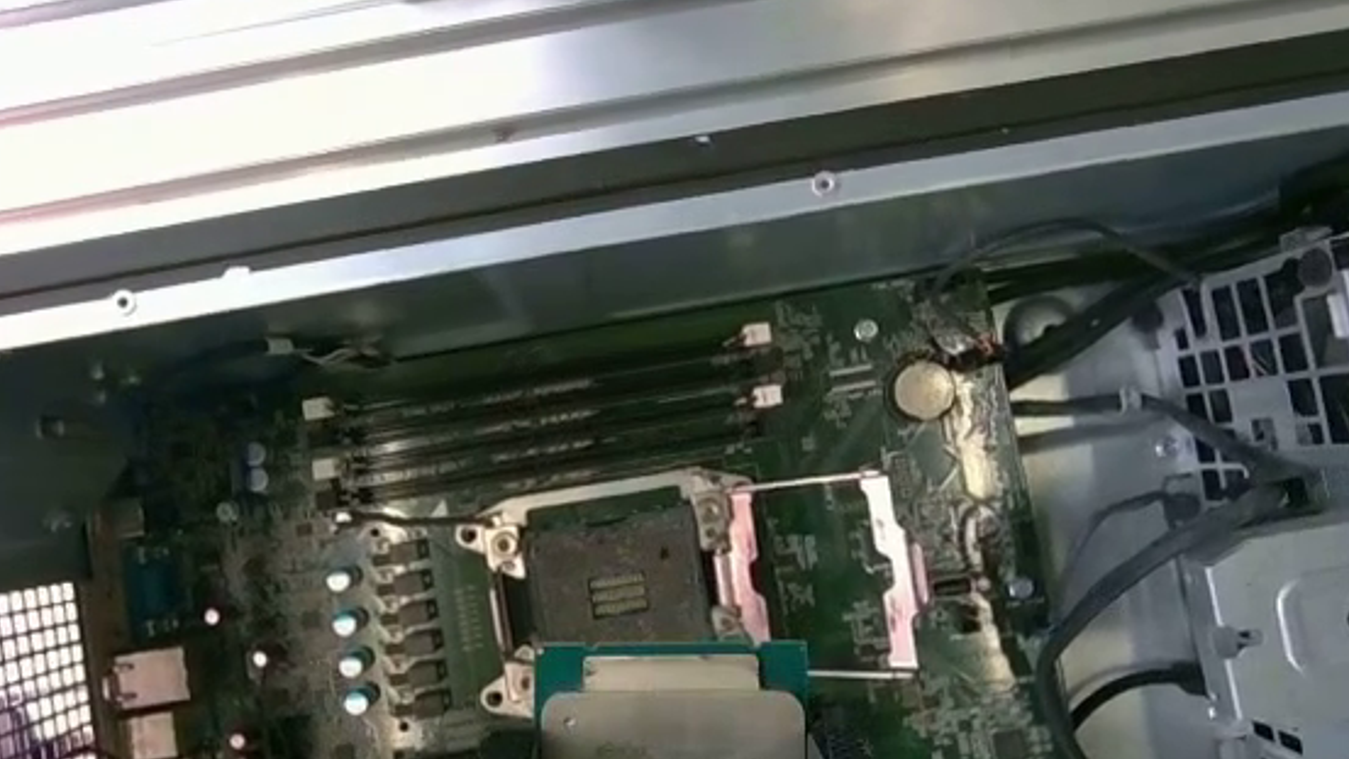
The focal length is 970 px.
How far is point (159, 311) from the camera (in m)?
0.188
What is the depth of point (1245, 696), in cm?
24.3
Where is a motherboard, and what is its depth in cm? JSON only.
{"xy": [357, 557], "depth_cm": 33.1}
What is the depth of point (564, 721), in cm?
15.6
